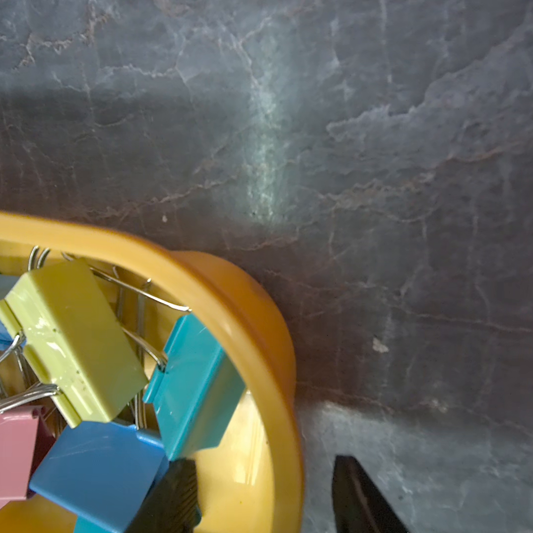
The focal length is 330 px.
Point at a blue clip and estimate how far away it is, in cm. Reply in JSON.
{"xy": [194, 392], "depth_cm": 10.7}
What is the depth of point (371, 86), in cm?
10.9
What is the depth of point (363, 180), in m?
0.12
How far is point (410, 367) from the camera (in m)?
0.12
